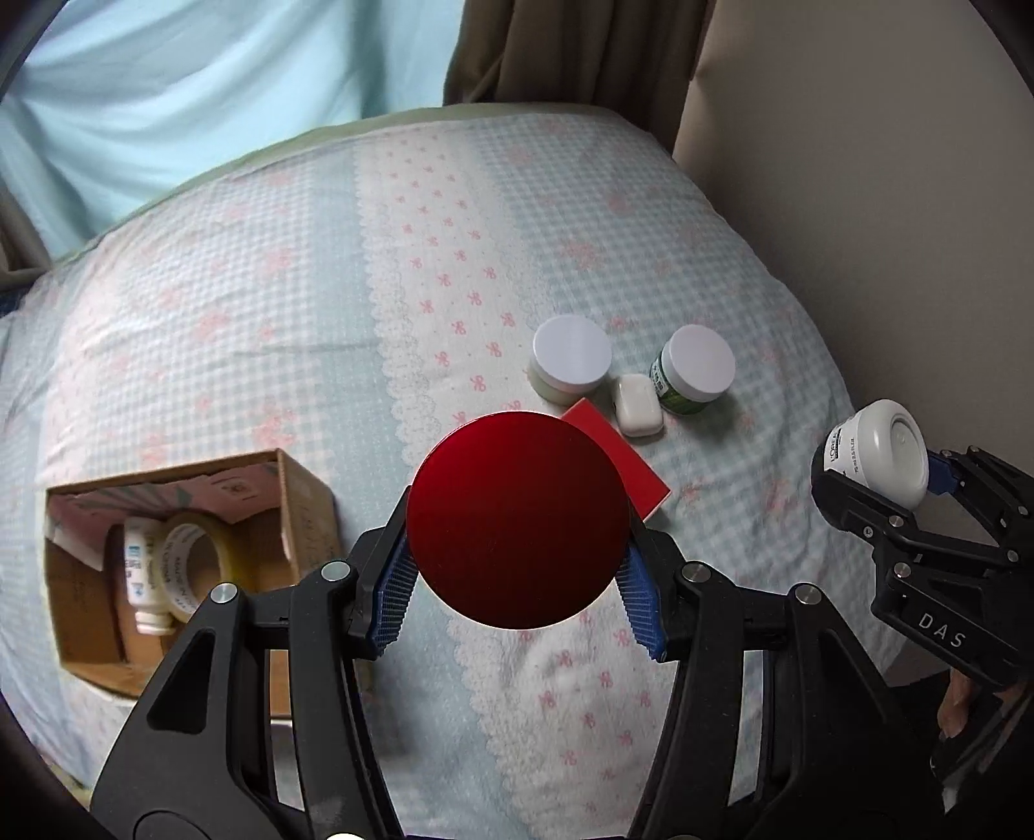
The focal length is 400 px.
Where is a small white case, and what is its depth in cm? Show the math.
Position in the image: (639, 406)
Endpoints: (630, 373), (644, 437)
Size in pixels = √((644 - 630)² + (437 - 373)²) = 66 px
Physical size ≈ 5.9 cm
Depth = focal length × physical size / size in pixels = 400 × 5.9 / 66 = 35.8 cm
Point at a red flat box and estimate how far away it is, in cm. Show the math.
Position in the image: (636, 471)
Endpoints: (570, 407), (659, 507)
Size in pixels = √((659 - 570)² + (507 - 407)²) = 134 px
Physical size ≈ 10.5 cm
Depth = focal length × physical size / size in pixels = 400 × 10.5 / 134 = 31.3 cm
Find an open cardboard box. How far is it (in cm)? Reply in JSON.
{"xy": [308, 512], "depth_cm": 23.2}
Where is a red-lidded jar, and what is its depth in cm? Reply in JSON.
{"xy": [517, 519], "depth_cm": 8.5}
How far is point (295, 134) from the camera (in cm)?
67.3
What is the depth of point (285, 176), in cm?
46.9
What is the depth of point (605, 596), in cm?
28.1
